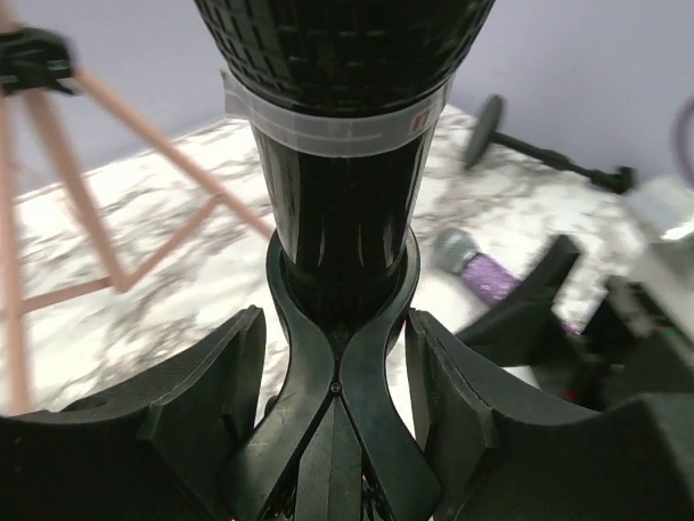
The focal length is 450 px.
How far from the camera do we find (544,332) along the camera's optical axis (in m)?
0.286

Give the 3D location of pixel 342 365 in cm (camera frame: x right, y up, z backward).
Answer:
(-0.1, -2.7, -11.3)

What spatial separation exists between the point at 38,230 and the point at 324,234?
57.2 centimetres

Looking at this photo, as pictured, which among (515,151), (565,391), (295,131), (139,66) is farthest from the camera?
(515,151)

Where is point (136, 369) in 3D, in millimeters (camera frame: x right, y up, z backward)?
(-202, -105, -429)

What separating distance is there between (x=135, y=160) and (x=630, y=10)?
712 mm

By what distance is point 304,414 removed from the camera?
0.343 ft

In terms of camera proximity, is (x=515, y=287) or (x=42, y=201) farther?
(x=42, y=201)

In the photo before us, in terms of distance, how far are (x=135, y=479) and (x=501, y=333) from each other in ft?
0.824

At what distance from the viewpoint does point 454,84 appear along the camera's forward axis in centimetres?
83.1

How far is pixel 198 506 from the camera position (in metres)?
0.089

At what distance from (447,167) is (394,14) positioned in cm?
66.3

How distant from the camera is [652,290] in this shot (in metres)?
0.225

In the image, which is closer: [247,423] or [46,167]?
[247,423]

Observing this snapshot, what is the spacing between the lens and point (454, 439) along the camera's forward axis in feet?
0.285

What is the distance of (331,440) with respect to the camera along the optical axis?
103 mm

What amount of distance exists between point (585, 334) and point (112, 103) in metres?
0.357

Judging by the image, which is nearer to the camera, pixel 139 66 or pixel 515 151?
pixel 139 66

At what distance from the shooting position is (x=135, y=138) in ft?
2.117

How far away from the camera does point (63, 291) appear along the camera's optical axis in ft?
1.235

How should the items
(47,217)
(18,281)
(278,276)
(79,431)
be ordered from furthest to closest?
(47,217), (18,281), (278,276), (79,431)

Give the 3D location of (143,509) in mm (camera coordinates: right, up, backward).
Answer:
(-32, -39, -69)

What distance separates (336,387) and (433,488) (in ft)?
0.104
